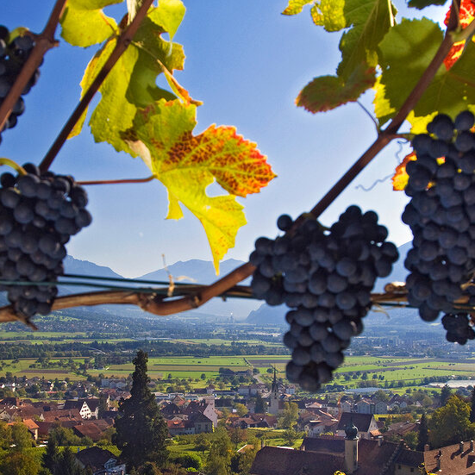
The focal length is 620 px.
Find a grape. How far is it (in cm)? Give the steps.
Location: (453, 224)
Endpoints: (447, 115), (453, 341)
Size in pixels = √((453 - 447)² + (341 - 115)²) = 226 px
Actual size ≈ 18.0 cm
Distance from the camera = focal length × actual size / size in pixels = 620 × 18.0 / 226 = 49.4 cm
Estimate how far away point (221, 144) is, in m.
0.56
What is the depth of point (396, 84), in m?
0.55
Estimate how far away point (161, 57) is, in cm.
61.1
